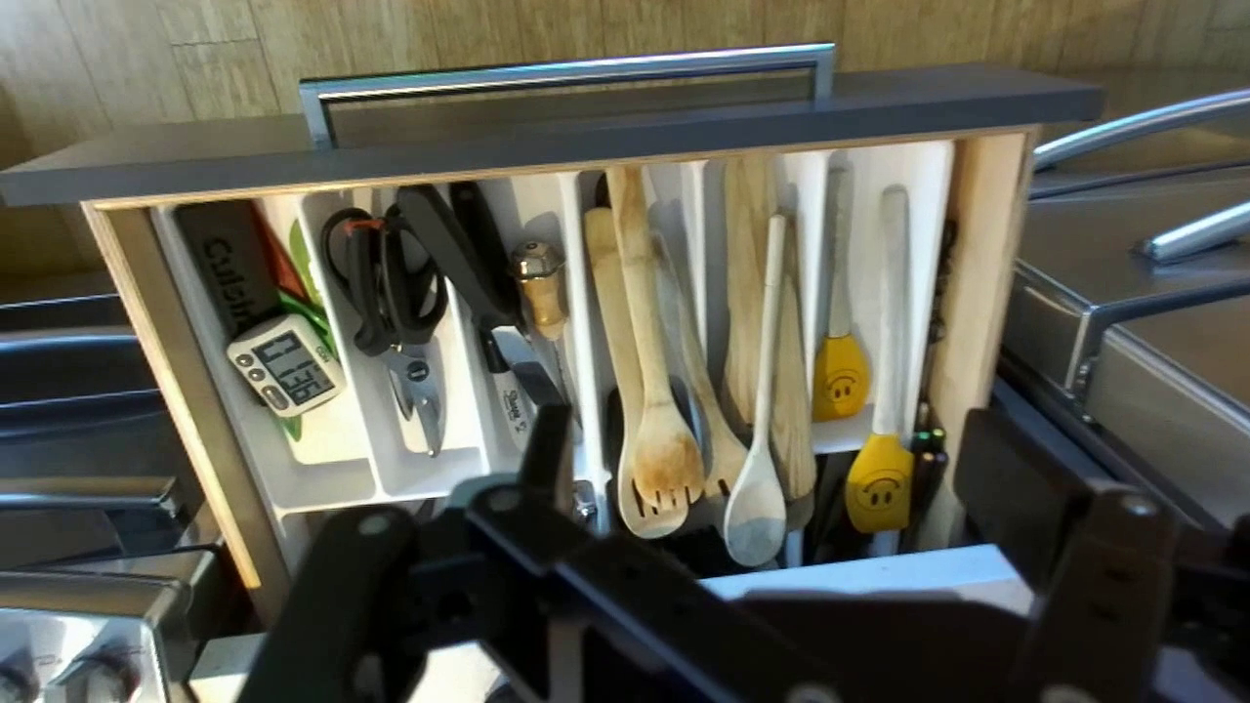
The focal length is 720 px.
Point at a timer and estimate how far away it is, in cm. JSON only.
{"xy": [287, 362], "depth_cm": 56.2}
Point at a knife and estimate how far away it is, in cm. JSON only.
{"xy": [457, 255], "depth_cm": 49.9}
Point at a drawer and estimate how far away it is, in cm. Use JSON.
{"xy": [586, 145], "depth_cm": 42.7}
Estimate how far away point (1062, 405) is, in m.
0.57
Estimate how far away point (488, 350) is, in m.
0.58
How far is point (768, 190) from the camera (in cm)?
54.6
